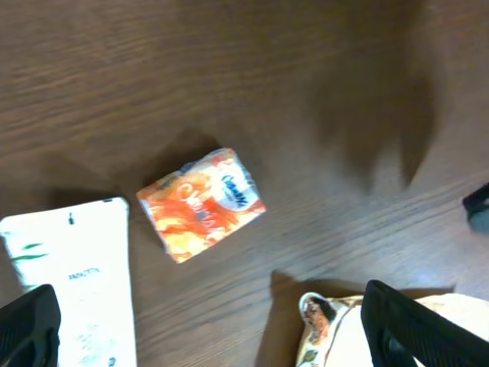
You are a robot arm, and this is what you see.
> To put the orange Kleenex pack where the white Pantene tube is, should it go right or left in the photo?
left
> Will the fingertips go beyond the orange Kleenex pack if the gripper is pushed forward 3.8 in?
no
